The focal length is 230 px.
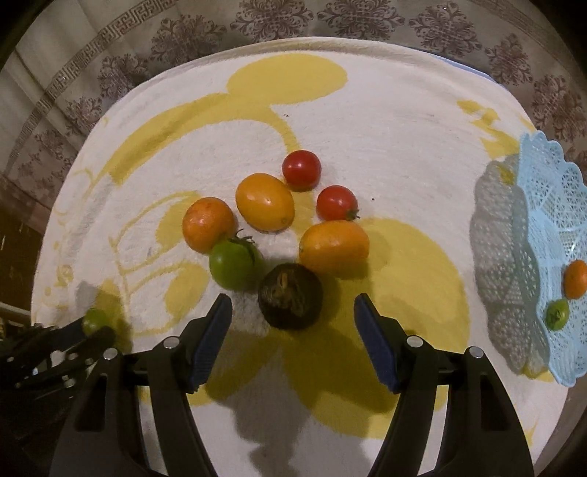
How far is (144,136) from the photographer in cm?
21.7

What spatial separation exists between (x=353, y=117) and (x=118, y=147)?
11.75 inches

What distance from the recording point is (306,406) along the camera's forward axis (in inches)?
4.67

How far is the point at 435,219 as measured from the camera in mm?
141

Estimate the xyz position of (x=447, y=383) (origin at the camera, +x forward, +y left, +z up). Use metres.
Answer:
(0.060, -0.062, -0.057)

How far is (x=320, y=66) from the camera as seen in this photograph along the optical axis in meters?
0.22

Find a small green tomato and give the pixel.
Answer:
(556, 314)

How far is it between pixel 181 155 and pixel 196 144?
2.0 centimetres

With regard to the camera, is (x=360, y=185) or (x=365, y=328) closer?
(x=365, y=328)

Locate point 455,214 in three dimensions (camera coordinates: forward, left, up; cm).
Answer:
(13.8, -12.5, 2.0)

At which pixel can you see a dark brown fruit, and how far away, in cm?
(289, 295), 12.2 cm

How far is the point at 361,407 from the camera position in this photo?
112 mm

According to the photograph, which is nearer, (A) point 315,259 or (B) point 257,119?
(A) point 315,259

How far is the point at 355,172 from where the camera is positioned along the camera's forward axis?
0.536 ft

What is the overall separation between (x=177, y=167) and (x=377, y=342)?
0.716 ft

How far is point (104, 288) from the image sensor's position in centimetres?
16.7

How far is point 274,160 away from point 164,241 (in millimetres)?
117

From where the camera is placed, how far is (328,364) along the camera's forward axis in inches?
4.98

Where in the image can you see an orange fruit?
(575, 278)

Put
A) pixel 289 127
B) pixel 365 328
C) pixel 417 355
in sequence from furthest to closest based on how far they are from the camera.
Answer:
pixel 289 127
pixel 365 328
pixel 417 355

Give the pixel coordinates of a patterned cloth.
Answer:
(183, 44)

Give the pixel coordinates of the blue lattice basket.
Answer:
(542, 205)
